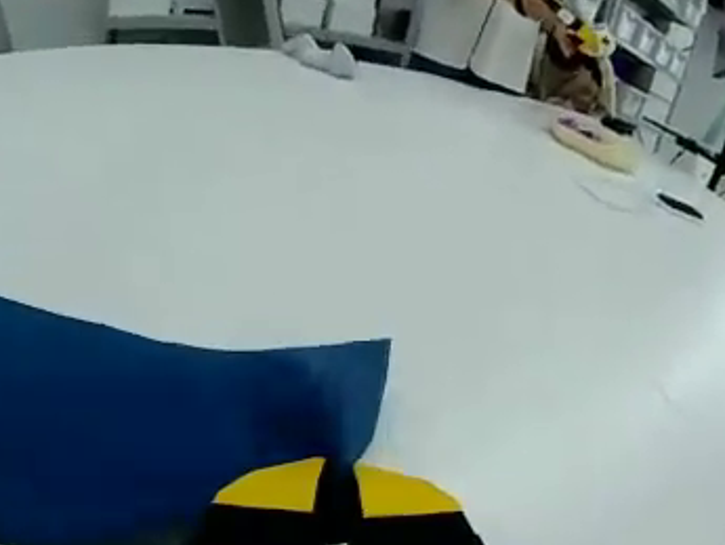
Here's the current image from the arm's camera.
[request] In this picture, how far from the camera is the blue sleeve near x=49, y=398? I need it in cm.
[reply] around 13.2 centimeters
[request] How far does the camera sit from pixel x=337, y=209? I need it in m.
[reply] around 0.320 meters
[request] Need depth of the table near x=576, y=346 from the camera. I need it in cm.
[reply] around 25.3 centimeters
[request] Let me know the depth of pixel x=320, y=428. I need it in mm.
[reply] around 136 millimeters
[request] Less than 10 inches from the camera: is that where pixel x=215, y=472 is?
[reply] yes
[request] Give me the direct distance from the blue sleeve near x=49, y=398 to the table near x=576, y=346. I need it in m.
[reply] around 0.278 meters
